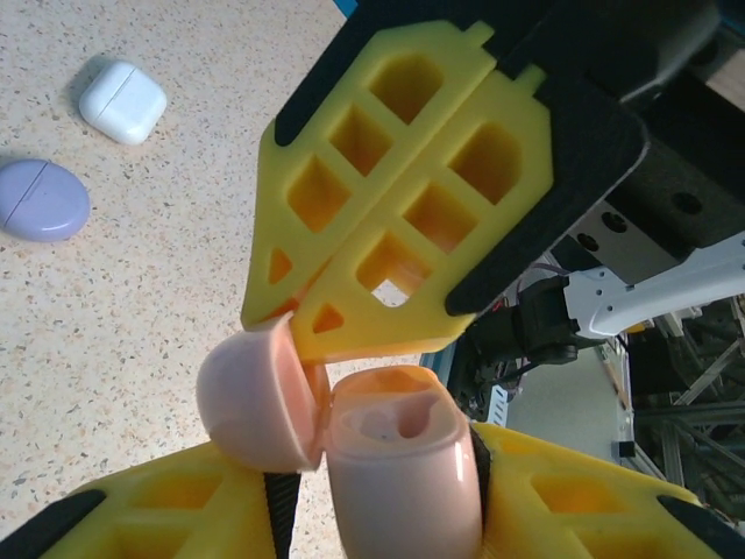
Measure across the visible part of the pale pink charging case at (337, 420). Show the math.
Physical span ~ 4.8 cm
Edge pixels: (235, 335), (480, 539)
Span in pixels = sqrt((480 - 235)**2 + (539 - 335)**2) = 319 px
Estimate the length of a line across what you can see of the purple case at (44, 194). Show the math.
Physical span ~ 4.7 cm
Edge pixels: (44, 161), (44, 240)
Span in pixels = 240 - 161 = 79 px
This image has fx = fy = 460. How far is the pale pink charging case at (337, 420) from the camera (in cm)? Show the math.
Depth = focal length * physical span / span in pixels = 460 * 4.8 / 319 = 6.9 cm
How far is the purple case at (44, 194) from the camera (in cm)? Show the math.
Depth = focal length * physical span / span in pixels = 460 * 4.7 / 79 = 27.4 cm
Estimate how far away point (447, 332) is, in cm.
7.3
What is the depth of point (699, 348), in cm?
329.8
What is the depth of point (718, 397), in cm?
318.0
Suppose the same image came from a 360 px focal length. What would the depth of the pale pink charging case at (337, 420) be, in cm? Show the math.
Depth = focal length * physical span / span in pixels = 360 * 4.8 / 319 = 5.4 cm
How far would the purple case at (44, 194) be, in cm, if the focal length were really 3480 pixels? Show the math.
Depth = focal length * physical span / span in pixels = 3480 * 4.7 / 79 = 207.0 cm
